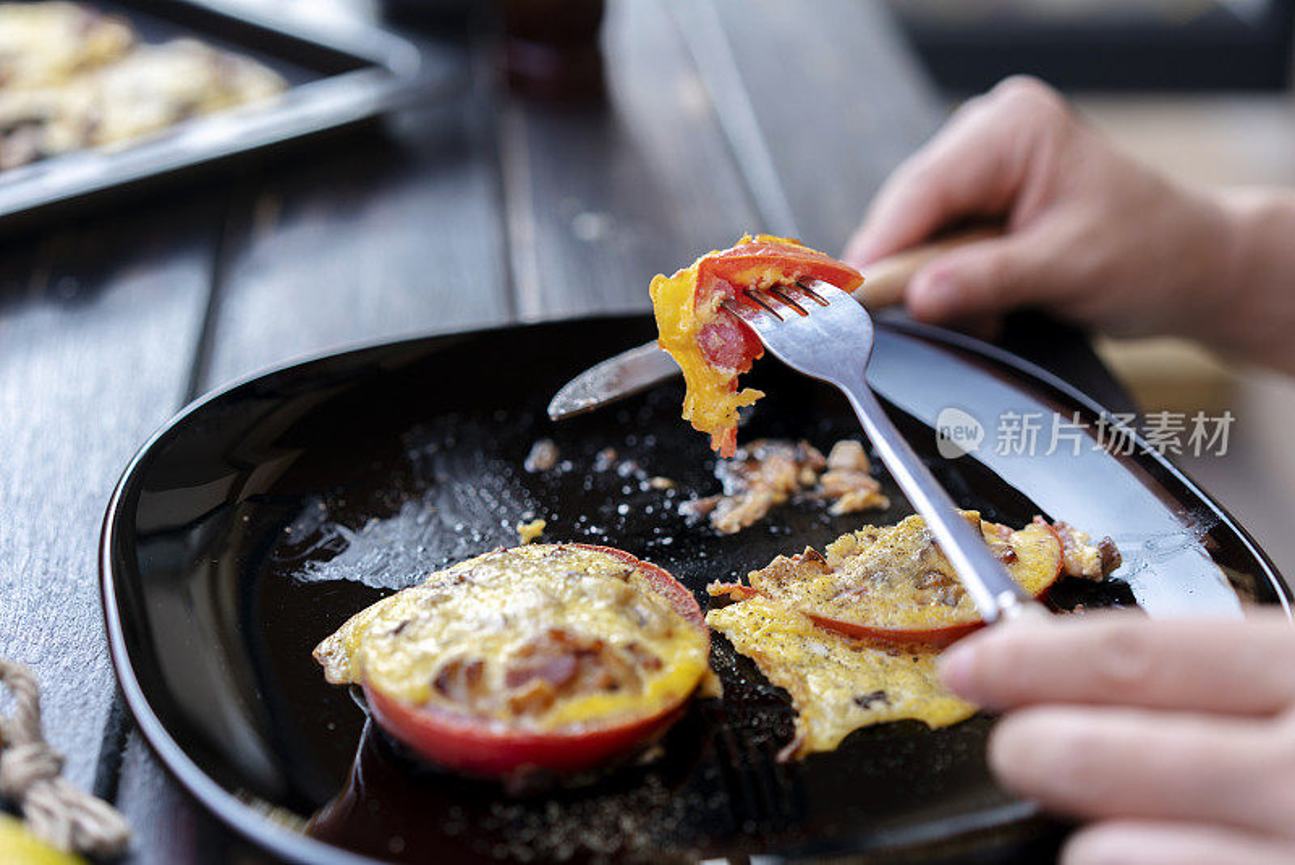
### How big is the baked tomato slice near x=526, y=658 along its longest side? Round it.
Around 0.08 metres long.

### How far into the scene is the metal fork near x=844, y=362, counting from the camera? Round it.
Roughly 0.44 metres from the viewpoint.

